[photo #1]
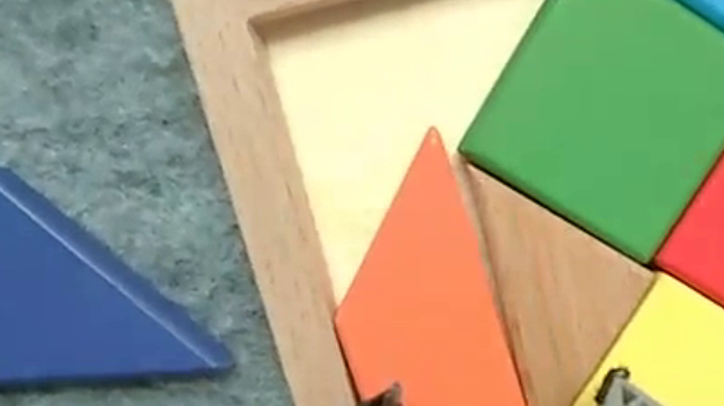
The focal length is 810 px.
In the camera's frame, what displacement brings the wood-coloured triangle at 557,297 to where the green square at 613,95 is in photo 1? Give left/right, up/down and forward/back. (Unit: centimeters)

right by 0.7 / up by 3.1 / back by 0.7

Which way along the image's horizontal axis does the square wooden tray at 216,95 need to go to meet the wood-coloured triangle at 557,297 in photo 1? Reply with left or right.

right

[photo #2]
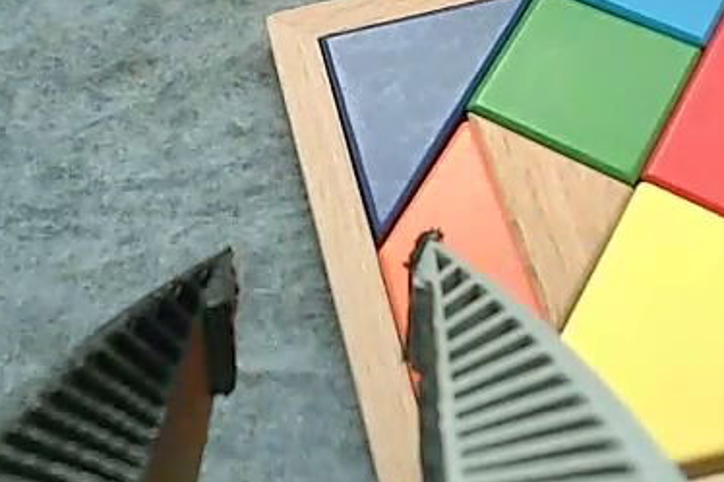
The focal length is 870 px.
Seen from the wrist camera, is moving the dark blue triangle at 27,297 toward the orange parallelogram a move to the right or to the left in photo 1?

right

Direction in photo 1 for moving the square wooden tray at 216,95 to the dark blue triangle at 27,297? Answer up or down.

down

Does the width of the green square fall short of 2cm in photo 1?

no

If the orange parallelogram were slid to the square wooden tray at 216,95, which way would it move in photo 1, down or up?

up

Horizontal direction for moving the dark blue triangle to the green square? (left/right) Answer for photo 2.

right

